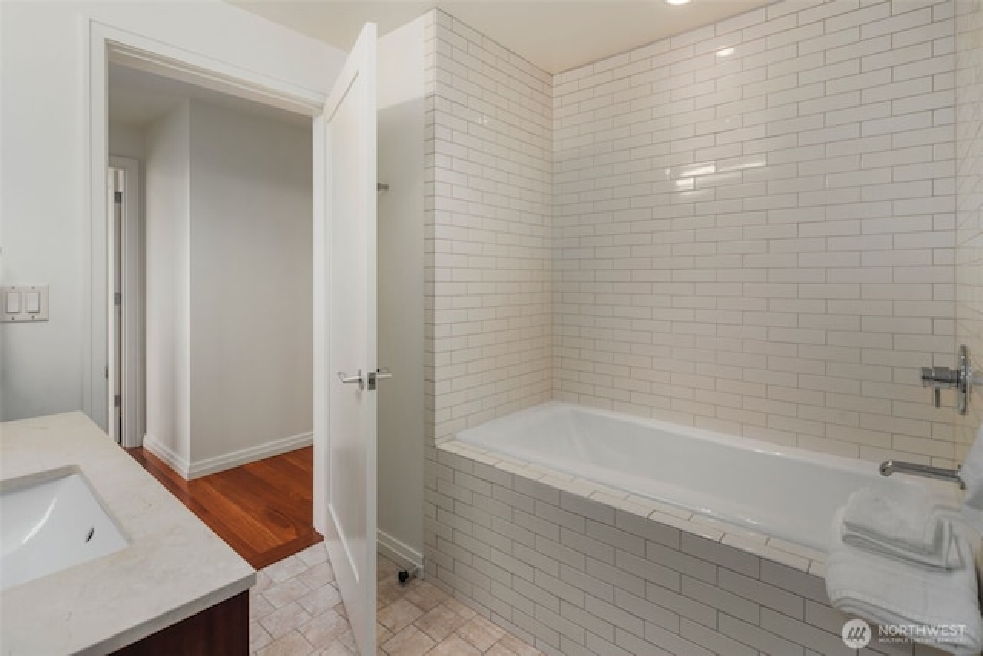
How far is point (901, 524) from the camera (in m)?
1.026
